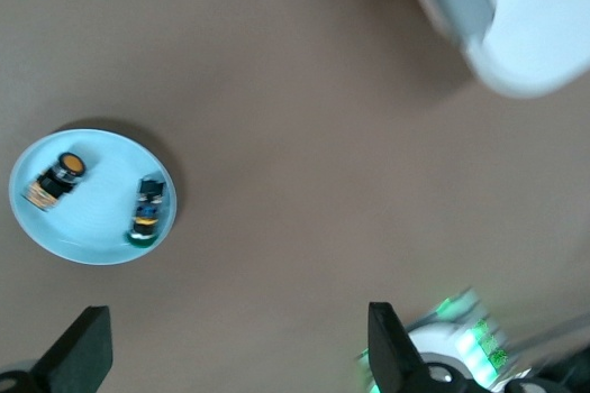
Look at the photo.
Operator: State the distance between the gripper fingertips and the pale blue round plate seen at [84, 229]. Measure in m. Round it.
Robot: About 0.44 meters.
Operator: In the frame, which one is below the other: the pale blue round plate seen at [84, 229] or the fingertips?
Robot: The fingertips.
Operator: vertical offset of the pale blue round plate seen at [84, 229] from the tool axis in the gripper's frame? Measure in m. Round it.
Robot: 0.07 meters down.
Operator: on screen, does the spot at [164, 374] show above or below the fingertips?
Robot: Below.
